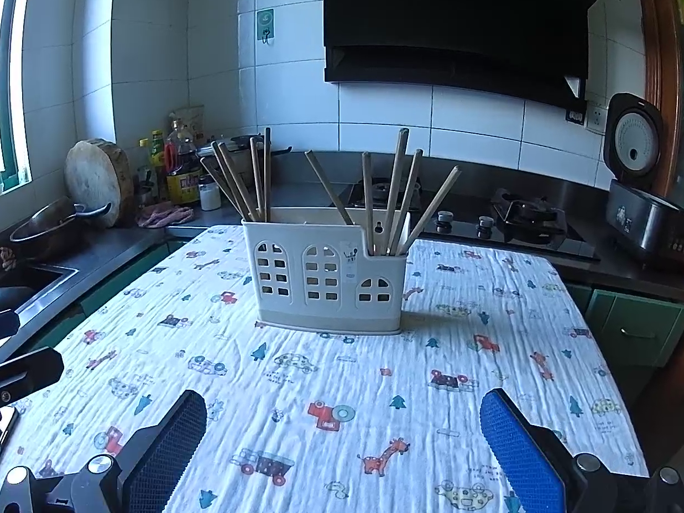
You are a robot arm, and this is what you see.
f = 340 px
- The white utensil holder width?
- 186mm
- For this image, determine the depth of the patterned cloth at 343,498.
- 241mm
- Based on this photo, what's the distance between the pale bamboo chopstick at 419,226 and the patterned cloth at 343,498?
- 273mm
